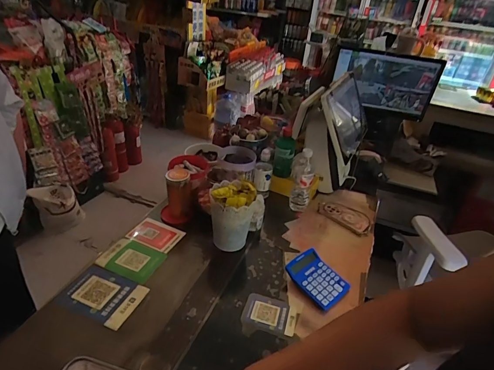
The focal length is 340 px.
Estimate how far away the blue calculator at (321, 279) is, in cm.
87.4
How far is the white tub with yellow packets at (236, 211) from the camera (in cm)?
93.8
